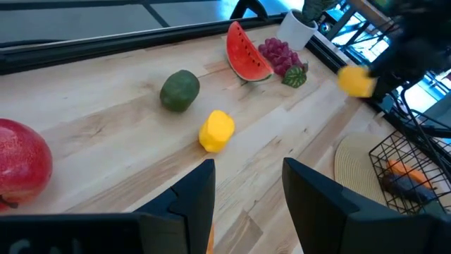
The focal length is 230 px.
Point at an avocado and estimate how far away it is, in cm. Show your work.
Position in the image: (179, 92)
Endpoints: (166, 81), (192, 100)
Apparent size = sqrt((192 - 166)^2 + (100 - 81)^2) = 32 px
Physical size: about 4.6 cm
Depth = focal length * physical size / apparent size = 230 * 4.6 / 32 = 33.1 cm
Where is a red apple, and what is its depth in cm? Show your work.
Position in the image: (25, 155)
Endpoints: (26, 125), (26, 201)
Apparent size = 201 - 125 = 76 px
Physical size: about 6.6 cm
Depth = focal length * physical size / apparent size = 230 * 6.6 / 76 = 20.0 cm
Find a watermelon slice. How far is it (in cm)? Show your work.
Position in the image: (251, 67)
Endpoints: (230, 65), (254, 47)
Apparent size = sqrt((254 - 230)^2 + (65 - 47)^2) = 30 px
Physical size: about 6.4 cm
Depth = focal length * physical size / apparent size = 230 * 6.4 / 30 = 49.1 cm
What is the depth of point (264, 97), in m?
0.478
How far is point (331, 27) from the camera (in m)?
2.399
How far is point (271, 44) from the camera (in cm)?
56.0
